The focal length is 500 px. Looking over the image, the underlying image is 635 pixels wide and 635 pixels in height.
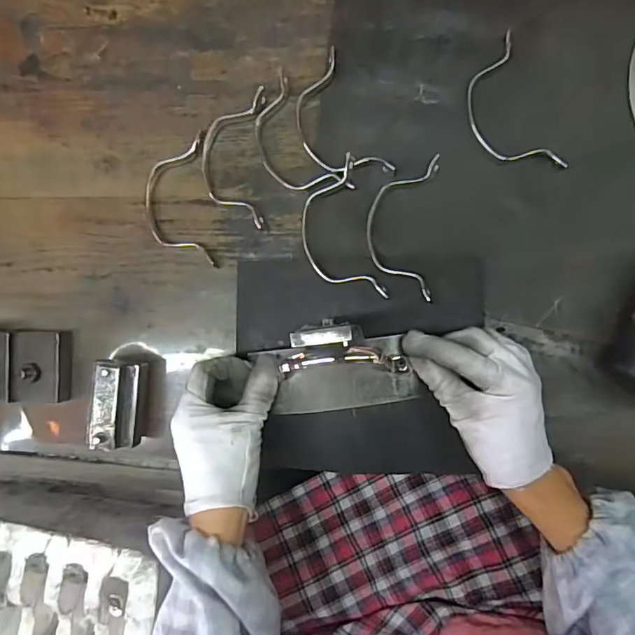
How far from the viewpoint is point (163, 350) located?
448 millimetres

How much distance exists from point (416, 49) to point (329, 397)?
30.4 centimetres

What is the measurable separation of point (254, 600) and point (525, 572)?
0.771 ft

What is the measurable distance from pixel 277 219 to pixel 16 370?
10.41 inches

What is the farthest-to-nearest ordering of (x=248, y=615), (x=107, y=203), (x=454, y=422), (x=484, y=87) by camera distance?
(x=107, y=203)
(x=484, y=87)
(x=454, y=422)
(x=248, y=615)

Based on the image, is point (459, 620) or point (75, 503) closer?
point (459, 620)

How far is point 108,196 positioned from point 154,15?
0.173m

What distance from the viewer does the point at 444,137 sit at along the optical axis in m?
0.420

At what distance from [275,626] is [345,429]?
0.505 ft

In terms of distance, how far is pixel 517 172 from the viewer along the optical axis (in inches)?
16.28

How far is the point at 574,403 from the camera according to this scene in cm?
40.8

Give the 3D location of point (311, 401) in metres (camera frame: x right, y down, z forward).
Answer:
(-0.005, 0.065, 0.386)

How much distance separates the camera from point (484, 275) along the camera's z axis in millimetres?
420

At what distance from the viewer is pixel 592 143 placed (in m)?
0.404

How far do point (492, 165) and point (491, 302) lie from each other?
0.114m

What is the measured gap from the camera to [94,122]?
466mm

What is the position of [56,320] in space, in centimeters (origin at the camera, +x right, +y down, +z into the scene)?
(-24.4, 0.3, 46.9)

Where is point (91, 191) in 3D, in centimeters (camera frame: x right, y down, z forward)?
(-21.1, -11.8, 46.7)

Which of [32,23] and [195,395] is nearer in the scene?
[195,395]

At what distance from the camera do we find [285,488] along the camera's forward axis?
0.507 metres

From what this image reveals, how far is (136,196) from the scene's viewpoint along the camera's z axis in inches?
18.11

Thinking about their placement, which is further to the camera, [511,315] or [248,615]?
[511,315]

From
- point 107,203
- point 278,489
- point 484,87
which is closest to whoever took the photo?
point 484,87
